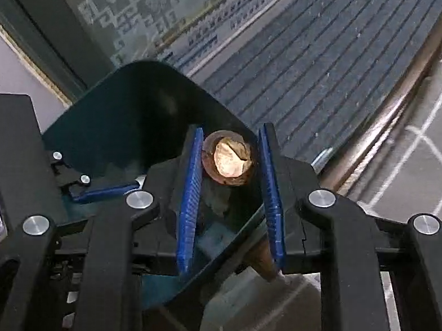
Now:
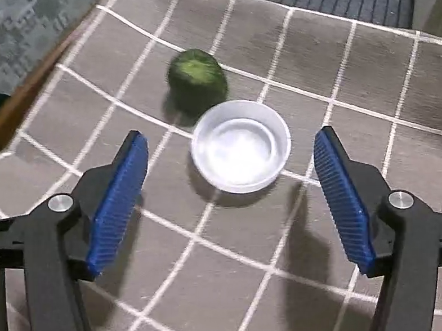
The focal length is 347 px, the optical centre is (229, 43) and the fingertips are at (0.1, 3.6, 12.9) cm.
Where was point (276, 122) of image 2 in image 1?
out of view
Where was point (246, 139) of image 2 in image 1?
out of view
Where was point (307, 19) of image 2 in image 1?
out of view
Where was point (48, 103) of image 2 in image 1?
[400, 174]
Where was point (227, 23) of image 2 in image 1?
out of view
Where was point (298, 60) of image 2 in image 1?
out of view
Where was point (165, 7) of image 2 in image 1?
out of view
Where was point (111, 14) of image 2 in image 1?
out of view
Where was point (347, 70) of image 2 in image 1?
out of view
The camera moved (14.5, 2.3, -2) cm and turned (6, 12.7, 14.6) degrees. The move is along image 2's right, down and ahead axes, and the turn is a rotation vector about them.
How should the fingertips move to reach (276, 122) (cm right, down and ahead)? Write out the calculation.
Match in image 1: out of view, so can't triangulate
Estimated depth ≈ 14.3 cm
Right of the camera = (x − centre x) × depth / focal length = (276 − 229) × 14.3 / 347 = 1.9 cm
Down from the camera = (y − centre y) × depth / focal length = (122 − 43) × 14.3 / 347 = 3.3 cm
Offset = (right, down, depth) − fingertips = (1.9, 3.3, 14.3) − (0.1, 3.6, 12.9) = (1.8, -0.3, 1.4) cm
Between the fingers? maybe
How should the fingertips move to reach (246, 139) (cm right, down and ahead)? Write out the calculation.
Match in image 1: out of view, so can't triangulate
Estimated depth ≈ 14.4 cm
Right of the camera = (x − centre x) × depth / focal length = (246 − 229) × 14.4 / 347 = 0.7 cm
Down from the camera = (y − centre y) × depth / focal length = (139 − 43) × 14.4 / 347 = 4.0 cm
Offset = (right, down, depth) − fingertips = (0.7, 4.0, 14.4) − (0.1, 3.6, 12.9) = (0.6, 0.4, 1.5) cm
Between the fingers? maybe
